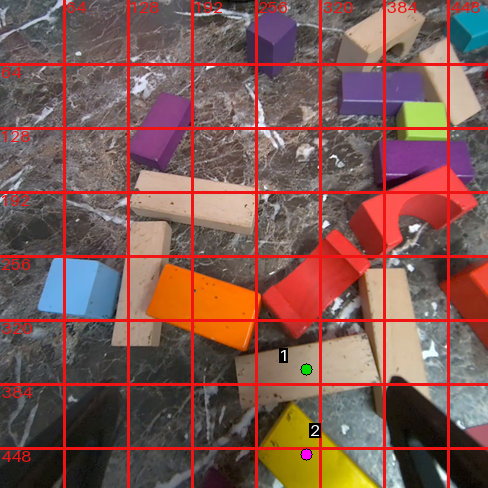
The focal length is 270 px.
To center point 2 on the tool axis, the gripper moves 0.028 m to the right and 0.064 m down.
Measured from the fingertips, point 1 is 0.064 m away.
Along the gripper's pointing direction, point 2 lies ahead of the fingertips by 0.013 m.
